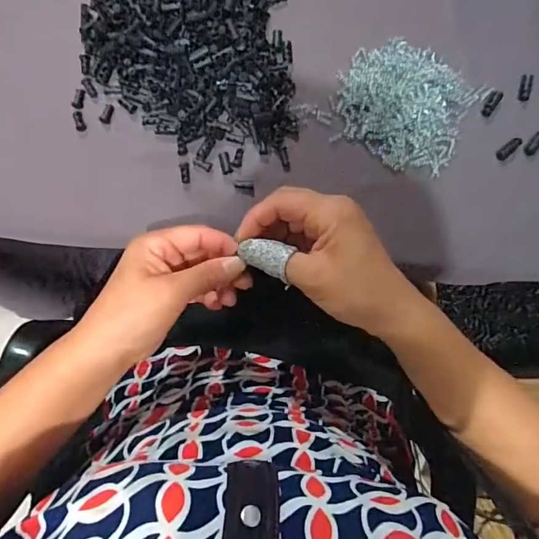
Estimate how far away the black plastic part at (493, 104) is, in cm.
40.2
